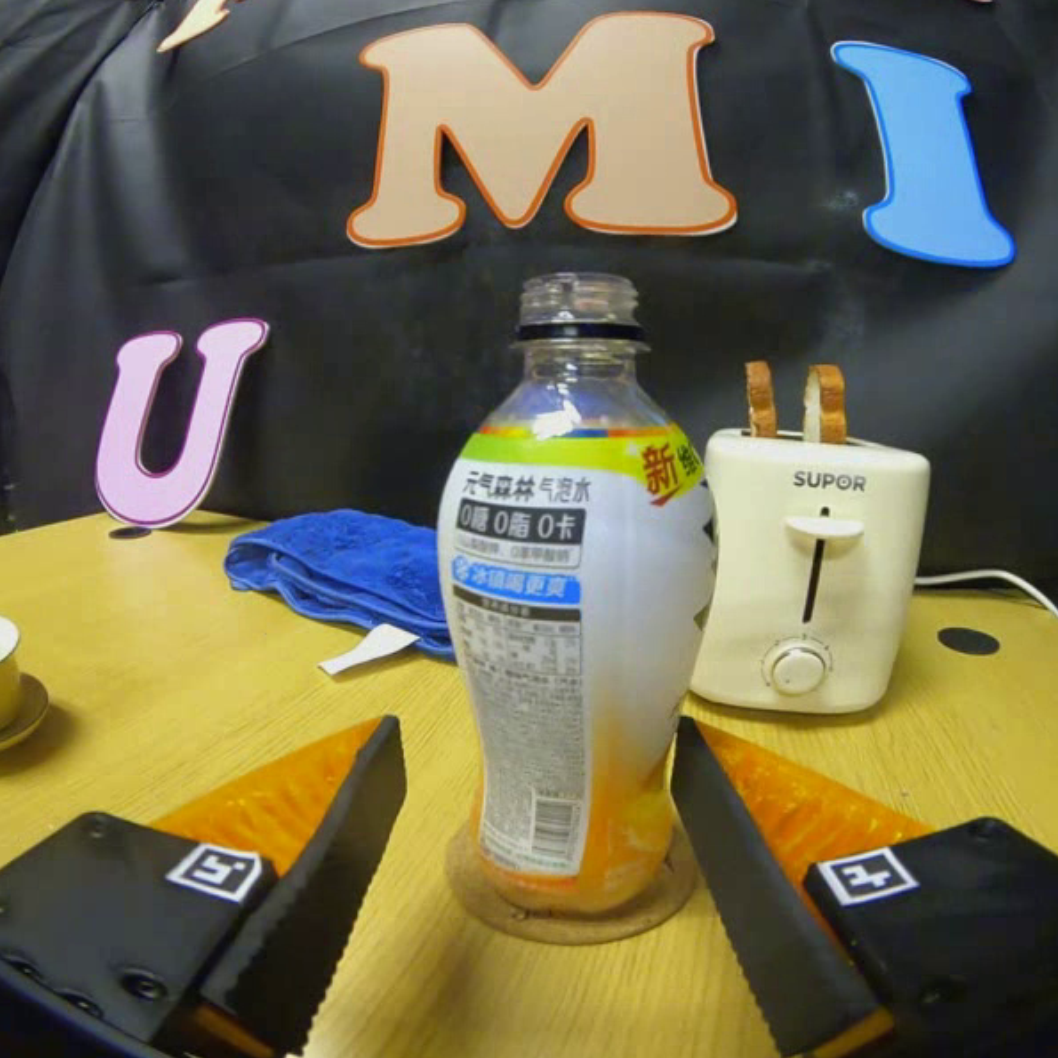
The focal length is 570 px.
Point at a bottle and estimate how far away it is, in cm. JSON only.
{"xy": [578, 536], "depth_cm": 9.7}
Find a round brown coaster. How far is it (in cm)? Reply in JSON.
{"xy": [649, 909], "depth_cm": 14.1}
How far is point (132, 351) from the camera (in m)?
0.63
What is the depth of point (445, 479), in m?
0.58
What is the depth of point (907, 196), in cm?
37.8
